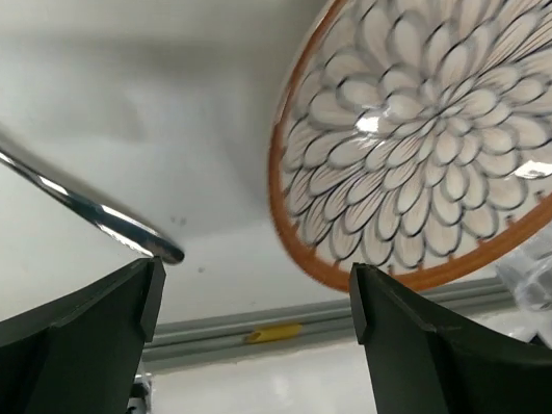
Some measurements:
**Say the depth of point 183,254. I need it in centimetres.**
About 22.3 cm from the camera.

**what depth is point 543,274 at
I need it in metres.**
Maybe 0.260 m.

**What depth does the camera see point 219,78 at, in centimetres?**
It's 17.2 cm away.

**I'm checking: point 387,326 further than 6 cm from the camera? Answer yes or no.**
Yes

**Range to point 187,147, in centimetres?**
Point 187,147 sits about 18.7 cm away.

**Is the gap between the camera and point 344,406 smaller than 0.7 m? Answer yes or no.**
Yes

